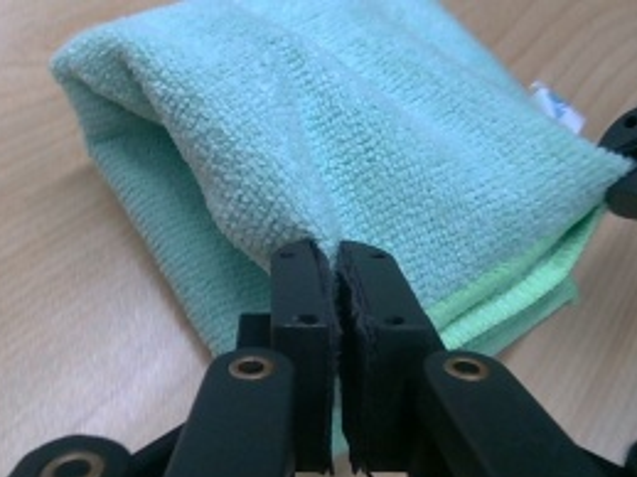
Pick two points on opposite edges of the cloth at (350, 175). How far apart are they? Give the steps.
Actual size ≈ 13.4 cm
Edges: (107, 177), (624, 173)
Apparent size = √((624 − 107)² + (177 − 173)²) = 517 px
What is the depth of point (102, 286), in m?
0.148
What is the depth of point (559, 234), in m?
0.135
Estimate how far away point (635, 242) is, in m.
0.192
